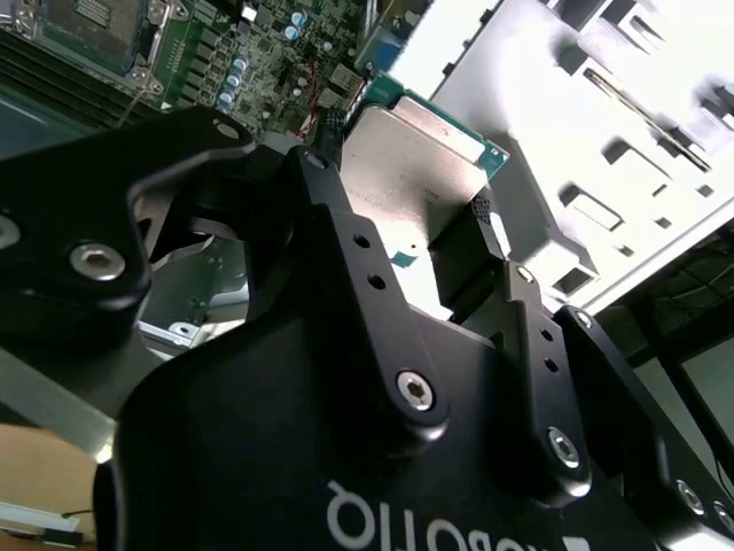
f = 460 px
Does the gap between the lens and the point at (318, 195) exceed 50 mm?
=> Yes.
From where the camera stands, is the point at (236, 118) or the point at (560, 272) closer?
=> The point at (560, 272).
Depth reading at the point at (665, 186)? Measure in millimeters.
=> About 365 mm.
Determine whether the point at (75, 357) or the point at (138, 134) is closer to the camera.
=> The point at (75, 357).
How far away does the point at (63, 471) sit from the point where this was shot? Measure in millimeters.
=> About 1042 mm.
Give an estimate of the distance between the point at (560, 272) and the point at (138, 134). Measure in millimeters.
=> About 231 mm.
